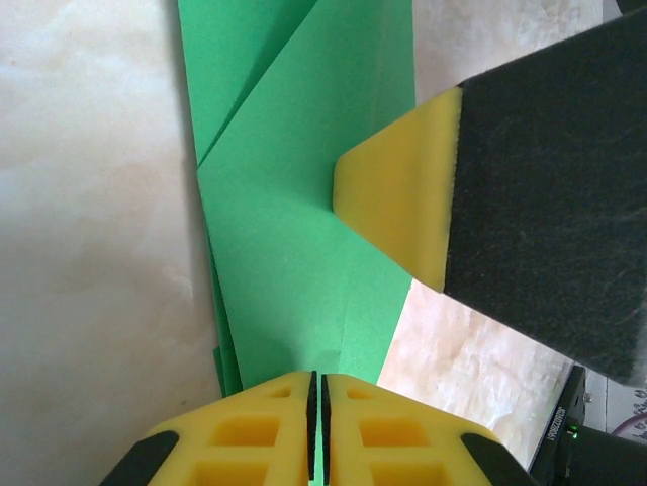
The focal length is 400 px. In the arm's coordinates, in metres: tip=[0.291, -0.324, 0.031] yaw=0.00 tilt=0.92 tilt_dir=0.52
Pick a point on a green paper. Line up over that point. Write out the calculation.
Green paper: at (294, 233)
Spot straight below the gripper: (281, 377)
Error right in the image ≈ 0.003 m
Error up in the image ≈ 0.037 m
Image right, in the arm's axes = (cos(yaw), sin(yaw)) = (cos(0.00), sin(0.00)) = (1.000, 0.000)
Image up, in the arm's axes = (-sin(yaw), cos(yaw)) = (0.000, 1.000)
Move = error right × image right + error up × image up = 0.003 × (1.000, 0.000) + 0.037 × (0.000, 1.000) = (0.003, 0.037) m
Goal = tip + move = (0.291, -0.324) + (0.003, 0.037) = (0.294, -0.287) m
Length of the move = √(0.003² + 0.037²) = 0.037 m
Already lined up (within 0.02 m)? 0.037 ≥ 0.02, so no
